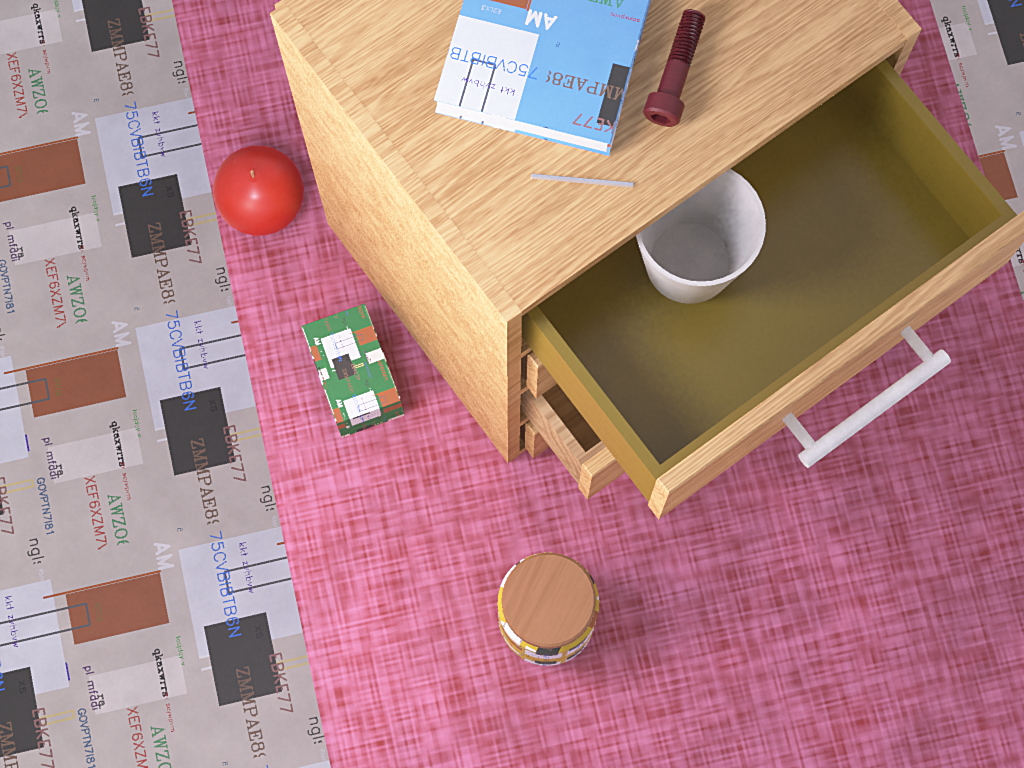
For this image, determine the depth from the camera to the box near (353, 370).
1.64 meters.
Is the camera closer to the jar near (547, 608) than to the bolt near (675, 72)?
No.
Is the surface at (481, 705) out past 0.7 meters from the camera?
Yes.
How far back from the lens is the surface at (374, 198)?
1.41 meters.
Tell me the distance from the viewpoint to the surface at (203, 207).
2.50 meters.
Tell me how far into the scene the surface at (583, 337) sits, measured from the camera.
1.36 meters.
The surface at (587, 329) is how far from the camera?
1.36 meters.
